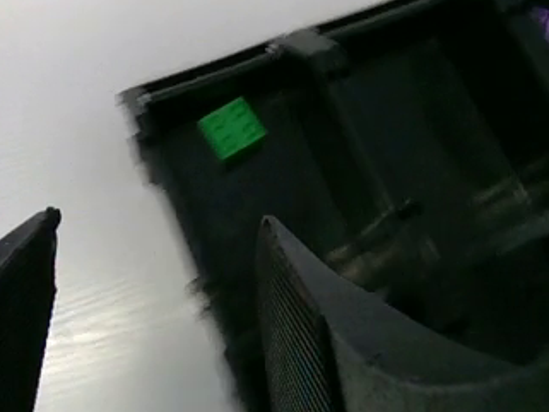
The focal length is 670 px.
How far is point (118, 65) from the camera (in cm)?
47.6
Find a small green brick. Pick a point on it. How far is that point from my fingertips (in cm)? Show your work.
Where the fingertips would meet: pixel (154, 225), depth ≈ 14.9 cm
Small green brick: pixel (230, 129), depth ≈ 44.1 cm
Forward = object depth - fingertip depth = 44.1 - 14.9 = 29.2 cm
Right of the fingertips ≈ 3.8 cm
Down from the fingertips ≈ -2.9 cm
Straight-line distance = √(forward² + right² + down²) = √(29.2² + 3.8² + (-2.9)²) = 29.6 cm
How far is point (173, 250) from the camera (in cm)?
43.9
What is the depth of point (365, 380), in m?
0.06
